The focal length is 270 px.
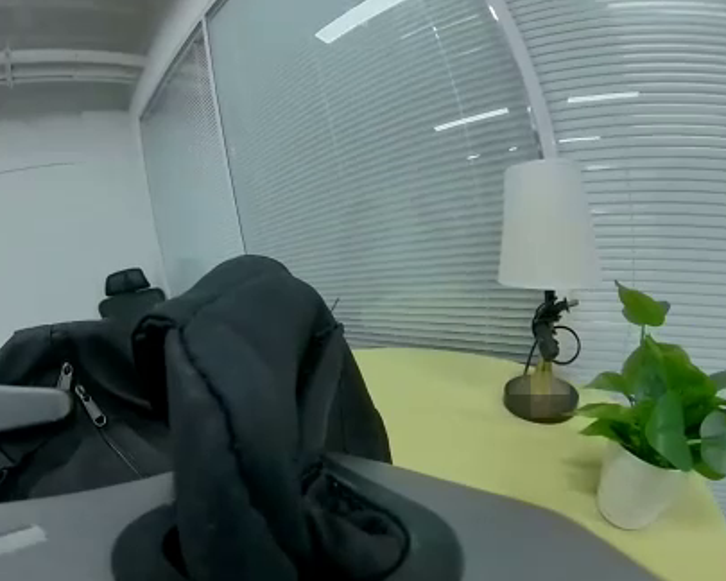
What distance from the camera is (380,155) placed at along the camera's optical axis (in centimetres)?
74.7

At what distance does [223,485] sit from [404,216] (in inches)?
30.06

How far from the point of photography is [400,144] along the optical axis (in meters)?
0.713

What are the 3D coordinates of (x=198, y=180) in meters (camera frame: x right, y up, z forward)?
(-0.855, 0.619, 1.230)

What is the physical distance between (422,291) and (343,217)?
0.331 metres

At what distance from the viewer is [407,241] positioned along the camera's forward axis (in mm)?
767

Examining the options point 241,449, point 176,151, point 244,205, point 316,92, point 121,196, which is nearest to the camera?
point 241,449

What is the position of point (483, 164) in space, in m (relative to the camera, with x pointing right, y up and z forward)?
(0.296, 0.300, 0.628)

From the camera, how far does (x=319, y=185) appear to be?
0.868m

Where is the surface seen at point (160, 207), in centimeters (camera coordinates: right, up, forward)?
(-140.8, 63.5, 155.0)

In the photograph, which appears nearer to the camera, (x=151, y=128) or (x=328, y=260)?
(x=328, y=260)

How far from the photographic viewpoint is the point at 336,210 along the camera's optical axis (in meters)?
0.857

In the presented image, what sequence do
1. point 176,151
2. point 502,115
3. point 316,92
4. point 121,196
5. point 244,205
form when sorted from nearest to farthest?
point 502,115
point 316,92
point 244,205
point 176,151
point 121,196

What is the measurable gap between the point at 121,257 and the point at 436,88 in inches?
87.88

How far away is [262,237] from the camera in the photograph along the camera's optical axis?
1.053 meters

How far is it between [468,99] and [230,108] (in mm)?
981

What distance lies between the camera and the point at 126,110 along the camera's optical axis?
1.539 metres

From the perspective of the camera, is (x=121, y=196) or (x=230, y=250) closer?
(x=230, y=250)

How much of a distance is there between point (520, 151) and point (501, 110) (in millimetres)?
107

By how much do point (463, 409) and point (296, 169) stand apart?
2.863 ft

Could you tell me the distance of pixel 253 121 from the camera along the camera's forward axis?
0.943 meters

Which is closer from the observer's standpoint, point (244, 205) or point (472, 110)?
point (472, 110)

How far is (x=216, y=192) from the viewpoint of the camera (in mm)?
1162
